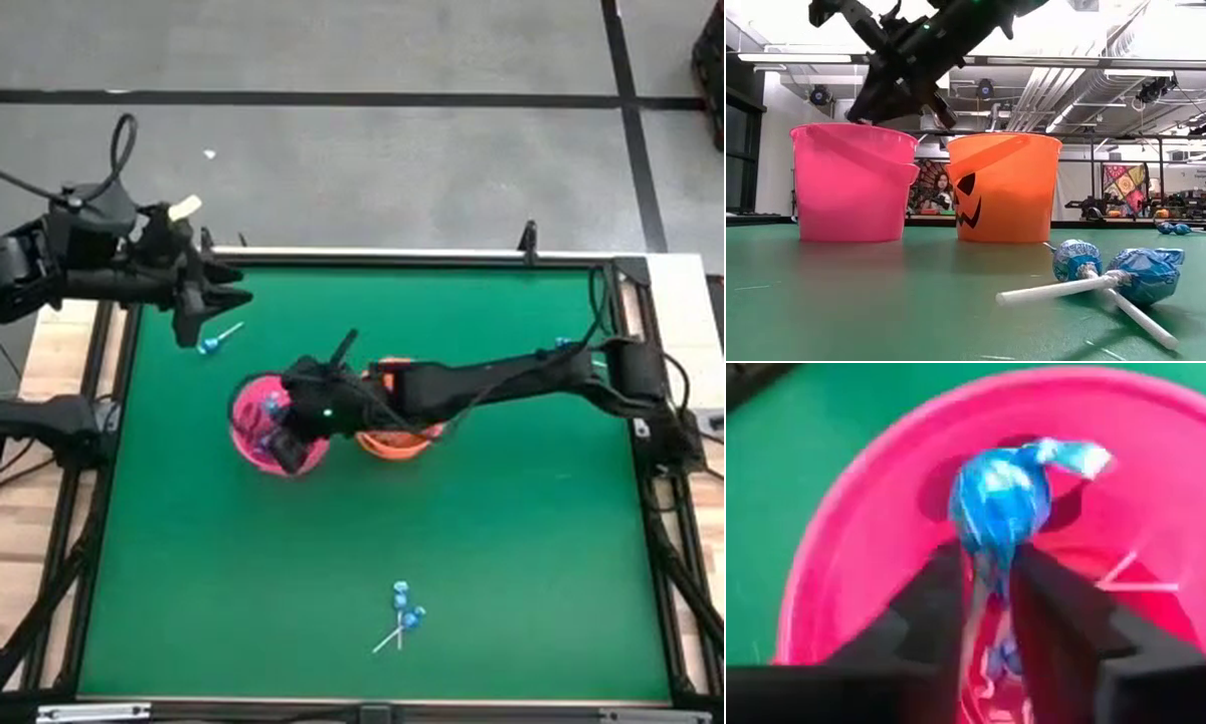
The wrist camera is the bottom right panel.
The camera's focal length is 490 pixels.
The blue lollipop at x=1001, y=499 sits 2cm from the gripper's fingertips.
